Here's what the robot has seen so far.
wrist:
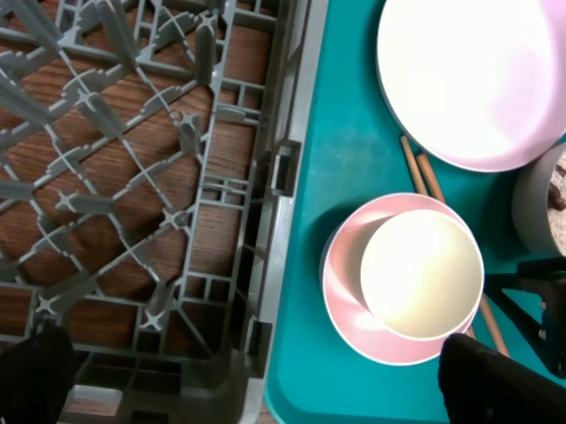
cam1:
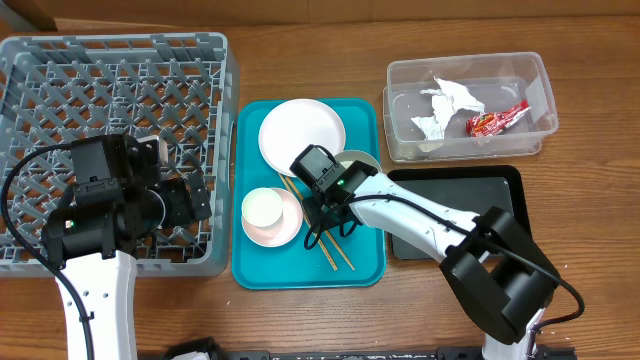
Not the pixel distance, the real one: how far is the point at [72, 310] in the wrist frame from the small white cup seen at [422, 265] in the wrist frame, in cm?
23.4
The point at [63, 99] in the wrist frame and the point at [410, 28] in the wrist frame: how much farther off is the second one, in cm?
7.0
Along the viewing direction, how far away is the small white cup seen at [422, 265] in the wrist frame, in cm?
23.1
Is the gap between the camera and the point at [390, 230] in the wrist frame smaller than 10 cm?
No.
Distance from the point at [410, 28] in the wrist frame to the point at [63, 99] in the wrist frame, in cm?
27.3
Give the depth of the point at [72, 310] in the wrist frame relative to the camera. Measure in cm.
25.9
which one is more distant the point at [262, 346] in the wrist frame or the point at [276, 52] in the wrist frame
point at [276, 52] in the wrist frame
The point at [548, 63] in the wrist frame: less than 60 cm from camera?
Yes.
